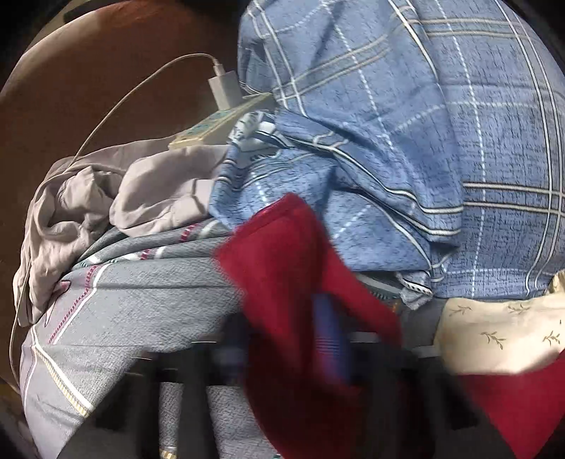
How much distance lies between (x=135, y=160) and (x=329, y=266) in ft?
0.916

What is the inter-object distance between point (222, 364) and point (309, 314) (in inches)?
1.97

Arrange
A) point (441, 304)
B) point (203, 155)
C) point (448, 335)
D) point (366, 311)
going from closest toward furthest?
1. point (366, 311)
2. point (448, 335)
3. point (441, 304)
4. point (203, 155)

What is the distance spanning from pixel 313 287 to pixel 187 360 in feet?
0.237

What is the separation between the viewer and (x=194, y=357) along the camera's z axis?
6.3 centimetres

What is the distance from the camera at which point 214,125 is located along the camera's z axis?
0.274 meters

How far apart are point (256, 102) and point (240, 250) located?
26.5cm

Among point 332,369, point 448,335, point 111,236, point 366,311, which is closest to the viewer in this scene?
point 332,369

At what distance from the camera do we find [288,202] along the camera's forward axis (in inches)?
5.37

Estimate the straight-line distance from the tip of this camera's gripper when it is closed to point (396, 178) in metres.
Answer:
0.114

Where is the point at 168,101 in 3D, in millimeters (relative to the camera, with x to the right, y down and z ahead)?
(-185, -223, 260)

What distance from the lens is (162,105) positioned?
25.7 centimetres

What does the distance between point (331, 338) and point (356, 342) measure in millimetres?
10

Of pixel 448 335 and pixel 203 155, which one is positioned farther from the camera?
pixel 203 155

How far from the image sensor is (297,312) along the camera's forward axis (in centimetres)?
9.9

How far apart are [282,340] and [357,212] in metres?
0.098

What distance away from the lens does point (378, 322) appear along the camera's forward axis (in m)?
0.103

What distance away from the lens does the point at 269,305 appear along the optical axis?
9.8cm

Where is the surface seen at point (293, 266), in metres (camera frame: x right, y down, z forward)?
(0.005, 0.014, 0.113)

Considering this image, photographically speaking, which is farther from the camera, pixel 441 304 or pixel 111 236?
pixel 111 236

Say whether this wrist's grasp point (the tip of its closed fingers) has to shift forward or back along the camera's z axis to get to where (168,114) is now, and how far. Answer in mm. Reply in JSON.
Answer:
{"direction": "forward", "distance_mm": 139}

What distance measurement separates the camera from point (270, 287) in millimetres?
103

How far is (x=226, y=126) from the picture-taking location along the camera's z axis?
0.267 meters

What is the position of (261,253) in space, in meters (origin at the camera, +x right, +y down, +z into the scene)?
(-0.012, 0.007, 0.112)

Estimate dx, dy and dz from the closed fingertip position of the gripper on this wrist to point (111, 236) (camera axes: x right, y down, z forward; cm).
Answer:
(-18.1, -3.9, 4.4)

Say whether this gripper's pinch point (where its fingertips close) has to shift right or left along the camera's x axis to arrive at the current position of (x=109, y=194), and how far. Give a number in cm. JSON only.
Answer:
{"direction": "left", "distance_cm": 21.6}

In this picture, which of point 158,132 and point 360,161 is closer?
point 360,161
